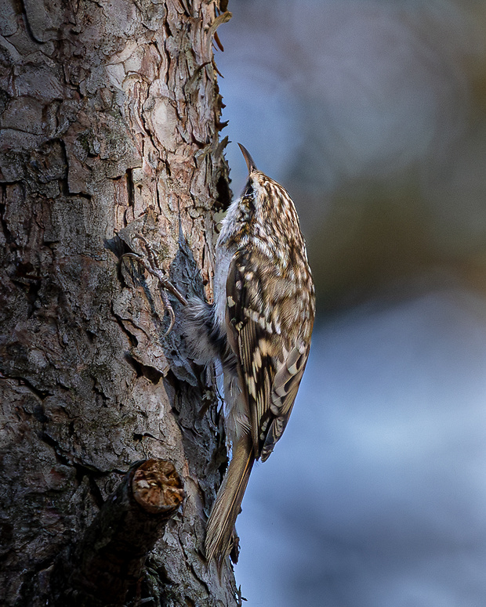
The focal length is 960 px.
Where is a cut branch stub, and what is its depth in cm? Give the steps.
Location: (157, 487)
Endpoints: (143, 462), (172, 513)
Apparent span = sqrt((172 - 143)^2 + (513 - 462)^2) = 59 px
Physical span ≈ 1.7 cm
Depth = focal length * physical span / apparent span = 960 * 1.7 / 59 = 27.7 cm
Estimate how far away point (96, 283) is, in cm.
37.4
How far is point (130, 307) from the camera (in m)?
0.382
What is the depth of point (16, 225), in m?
0.366
